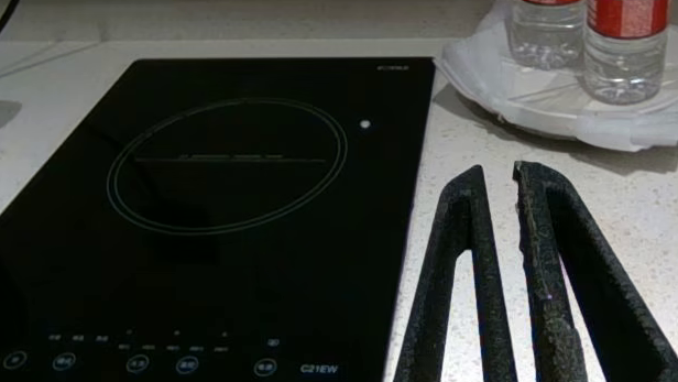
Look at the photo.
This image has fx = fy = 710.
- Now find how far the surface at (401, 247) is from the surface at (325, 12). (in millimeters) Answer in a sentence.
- The distance separating the surface at (325, 12) and the surface at (401, 247) is roughly 354 mm.
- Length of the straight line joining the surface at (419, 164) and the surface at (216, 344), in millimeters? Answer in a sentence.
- The surface at (419, 164) and the surface at (216, 344) are 215 mm apart.
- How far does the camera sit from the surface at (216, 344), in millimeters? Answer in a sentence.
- From where the picture was taken, the surface at (216, 344) is about 437 mm away.
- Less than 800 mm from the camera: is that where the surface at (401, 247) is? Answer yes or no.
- Yes
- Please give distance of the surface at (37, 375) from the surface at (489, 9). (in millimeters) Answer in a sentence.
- The segment joining the surface at (37, 375) and the surface at (489, 9) has a length of 513 mm.
